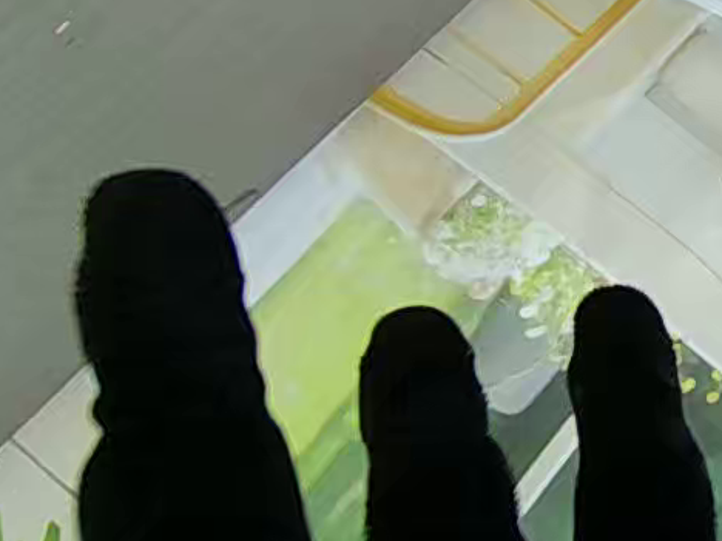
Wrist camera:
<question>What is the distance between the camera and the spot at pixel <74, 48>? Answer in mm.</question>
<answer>About 290mm</answer>
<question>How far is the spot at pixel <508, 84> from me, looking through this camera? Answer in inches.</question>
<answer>About 20.9in</answer>
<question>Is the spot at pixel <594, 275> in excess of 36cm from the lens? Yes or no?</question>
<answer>Yes</answer>
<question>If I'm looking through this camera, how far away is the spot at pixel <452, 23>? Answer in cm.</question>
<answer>About 55.0cm</answer>
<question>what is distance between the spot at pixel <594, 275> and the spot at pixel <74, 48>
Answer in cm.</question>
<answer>About 31.0cm</answer>
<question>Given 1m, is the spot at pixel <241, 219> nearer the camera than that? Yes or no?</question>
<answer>Yes</answer>
